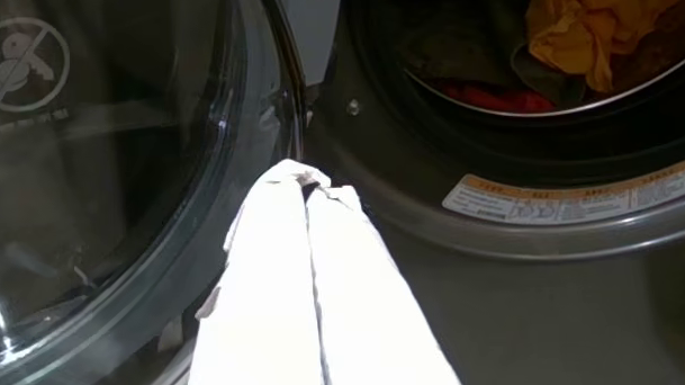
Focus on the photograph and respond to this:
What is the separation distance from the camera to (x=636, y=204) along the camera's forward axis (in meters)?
0.701

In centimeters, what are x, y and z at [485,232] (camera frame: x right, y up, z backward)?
(12.5, -3.7, -68.0)

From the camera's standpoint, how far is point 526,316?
2.456 feet

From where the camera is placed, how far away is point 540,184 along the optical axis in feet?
2.222

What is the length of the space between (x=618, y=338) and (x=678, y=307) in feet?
0.211

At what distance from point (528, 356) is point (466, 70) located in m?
0.316

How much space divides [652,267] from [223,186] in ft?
1.506

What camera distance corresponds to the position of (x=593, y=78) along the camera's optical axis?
838 millimetres

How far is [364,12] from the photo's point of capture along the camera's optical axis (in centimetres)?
54.3

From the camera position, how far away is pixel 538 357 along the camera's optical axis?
800 millimetres

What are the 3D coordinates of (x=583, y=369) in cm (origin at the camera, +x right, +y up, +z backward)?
(25.7, -19.4, -82.7)

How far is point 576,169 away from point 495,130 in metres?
0.077

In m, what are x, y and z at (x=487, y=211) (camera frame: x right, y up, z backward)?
(0.126, -0.018, -0.679)

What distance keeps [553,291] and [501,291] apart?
0.171ft

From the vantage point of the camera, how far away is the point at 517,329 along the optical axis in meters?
0.761

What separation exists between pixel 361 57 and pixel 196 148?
180mm

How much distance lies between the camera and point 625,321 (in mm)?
781

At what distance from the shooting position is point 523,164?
665mm
